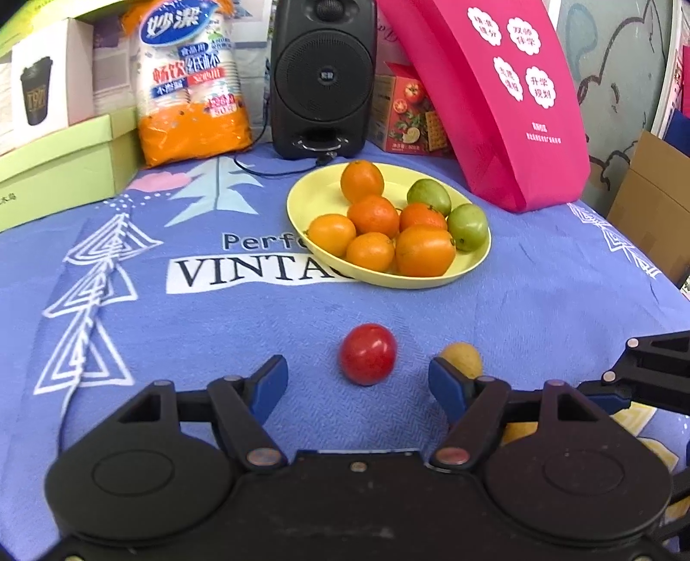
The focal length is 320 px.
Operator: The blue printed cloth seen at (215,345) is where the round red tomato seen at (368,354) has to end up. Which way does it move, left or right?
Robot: Left
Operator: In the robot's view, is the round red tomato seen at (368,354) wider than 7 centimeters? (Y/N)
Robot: N
